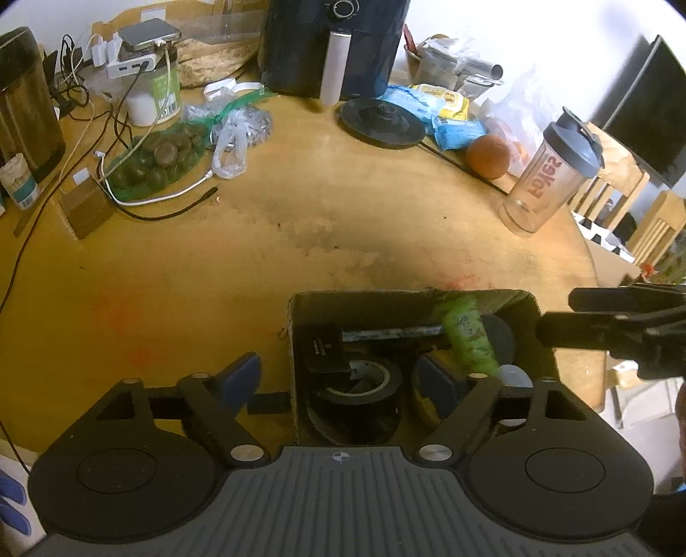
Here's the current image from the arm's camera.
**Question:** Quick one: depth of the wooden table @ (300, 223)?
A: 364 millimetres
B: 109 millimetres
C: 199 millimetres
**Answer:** A: 364 millimetres

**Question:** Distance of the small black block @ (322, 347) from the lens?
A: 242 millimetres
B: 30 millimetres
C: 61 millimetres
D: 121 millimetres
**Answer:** A: 242 millimetres

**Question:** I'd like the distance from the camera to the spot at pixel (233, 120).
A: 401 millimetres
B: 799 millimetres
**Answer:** A: 401 millimetres

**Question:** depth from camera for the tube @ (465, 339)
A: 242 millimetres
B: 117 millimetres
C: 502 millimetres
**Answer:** A: 242 millimetres

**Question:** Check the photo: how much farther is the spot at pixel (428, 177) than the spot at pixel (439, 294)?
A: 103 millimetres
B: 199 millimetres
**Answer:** B: 199 millimetres

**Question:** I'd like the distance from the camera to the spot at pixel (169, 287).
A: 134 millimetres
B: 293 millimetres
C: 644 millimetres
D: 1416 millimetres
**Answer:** B: 293 millimetres

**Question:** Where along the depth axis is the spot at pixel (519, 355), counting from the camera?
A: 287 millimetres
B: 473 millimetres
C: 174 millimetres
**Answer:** A: 287 millimetres

